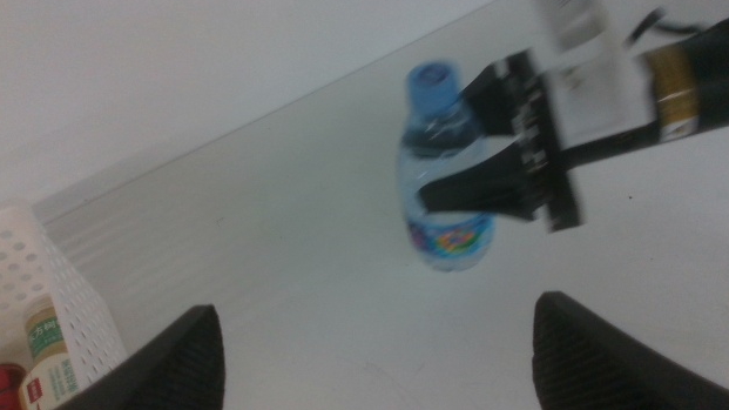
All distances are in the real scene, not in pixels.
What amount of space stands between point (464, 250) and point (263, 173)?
0.278 meters

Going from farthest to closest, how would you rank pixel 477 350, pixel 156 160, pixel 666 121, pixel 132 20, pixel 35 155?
pixel 156 160 → pixel 35 155 → pixel 132 20 → pixel 477 350 → pixel 666 121

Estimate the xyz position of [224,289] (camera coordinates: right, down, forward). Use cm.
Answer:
(-13.3, 8.1, 50.8)

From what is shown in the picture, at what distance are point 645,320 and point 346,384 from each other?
0.244 meters

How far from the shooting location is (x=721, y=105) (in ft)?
0.955

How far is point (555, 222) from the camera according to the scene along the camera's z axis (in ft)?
0.989

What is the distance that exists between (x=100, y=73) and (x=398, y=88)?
0.326m

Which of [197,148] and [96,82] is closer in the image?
[96,82]

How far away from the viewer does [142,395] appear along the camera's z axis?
8.1cm

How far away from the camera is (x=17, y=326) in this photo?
0.481 metres

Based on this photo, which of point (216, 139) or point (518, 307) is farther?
point (216, 139)

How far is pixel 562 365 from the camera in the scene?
0.105m

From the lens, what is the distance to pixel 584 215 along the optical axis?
1.631ft

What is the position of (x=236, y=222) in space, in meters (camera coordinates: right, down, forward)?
(-0.134, 0.018, 0.558)

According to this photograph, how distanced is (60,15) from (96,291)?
0.259 metres

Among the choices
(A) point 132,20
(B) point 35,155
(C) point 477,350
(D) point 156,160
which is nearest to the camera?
(C) point 477,350

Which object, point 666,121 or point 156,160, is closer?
point 666,121

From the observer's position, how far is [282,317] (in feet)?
1.572

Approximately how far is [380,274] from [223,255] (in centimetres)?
16.2

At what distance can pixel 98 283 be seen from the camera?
53.6 cm

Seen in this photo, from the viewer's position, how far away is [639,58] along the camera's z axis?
0.306m

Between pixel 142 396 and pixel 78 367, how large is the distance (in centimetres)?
28.8

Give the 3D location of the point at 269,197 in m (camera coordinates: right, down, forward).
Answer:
(-0.102, -0.008, 0.571)
